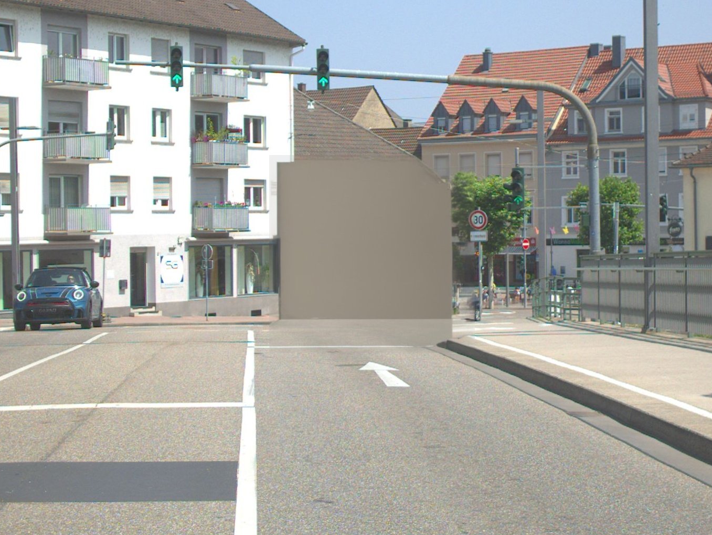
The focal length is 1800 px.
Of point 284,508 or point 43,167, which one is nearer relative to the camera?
point 284,508

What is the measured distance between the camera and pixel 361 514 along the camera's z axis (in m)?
10.2

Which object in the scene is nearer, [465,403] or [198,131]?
[465,403]

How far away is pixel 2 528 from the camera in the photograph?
31.7ft

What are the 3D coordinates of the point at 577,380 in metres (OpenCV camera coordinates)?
(2.33, 1.18, 18.87)

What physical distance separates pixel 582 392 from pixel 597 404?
3.12 feet

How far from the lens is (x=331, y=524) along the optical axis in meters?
10.0

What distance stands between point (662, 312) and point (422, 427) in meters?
15.1

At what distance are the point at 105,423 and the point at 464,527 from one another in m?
6.20

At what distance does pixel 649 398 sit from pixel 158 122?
58.3 meters

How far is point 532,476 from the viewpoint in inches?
467

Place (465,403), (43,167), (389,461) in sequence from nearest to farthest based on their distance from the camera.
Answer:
(389,461), (465,403), (43,167)

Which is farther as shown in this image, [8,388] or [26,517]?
[8,388]

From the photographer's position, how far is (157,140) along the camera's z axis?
7327 cm

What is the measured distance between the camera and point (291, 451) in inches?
524

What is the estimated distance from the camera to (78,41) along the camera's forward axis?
69295mm

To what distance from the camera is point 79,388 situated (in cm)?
1957

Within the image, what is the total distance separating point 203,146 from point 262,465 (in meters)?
64.0

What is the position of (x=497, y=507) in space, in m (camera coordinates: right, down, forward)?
(0.83, 1.40, 10.54)

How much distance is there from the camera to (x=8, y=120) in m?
66.0

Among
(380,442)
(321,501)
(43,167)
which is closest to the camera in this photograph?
(321,501)

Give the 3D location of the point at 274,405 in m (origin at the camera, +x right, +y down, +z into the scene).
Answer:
(-0.77, 1.31, 17.17)

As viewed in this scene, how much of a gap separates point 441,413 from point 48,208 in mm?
52920
